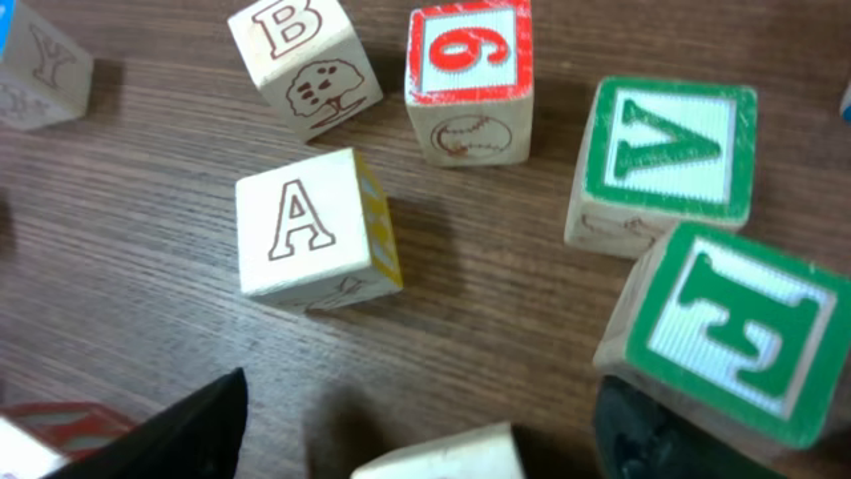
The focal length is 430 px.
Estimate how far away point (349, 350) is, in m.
0.115
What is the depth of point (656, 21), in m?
0.130
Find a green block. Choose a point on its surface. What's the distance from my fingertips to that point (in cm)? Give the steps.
Where the fingertips would meet: pixel (420, 396), depth ≈ 9.5 cm
Green block: pixel (739, 337), depth ≈ 6.7 cm
Forward = object depth - fingertip depth = 6.7 - 9.5 = -2.8 cm
Right of the fingertips ≈ 5.0 cm
Down from the fingertips ≈ -1.9 cm
Straight-line distance = sqrt(forward^2 + right^2 + down^2) = sqrt((-2.8)^2 + 5.0^2 + (-1.9)^2) = 6.0 cm
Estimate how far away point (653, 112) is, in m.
0.081
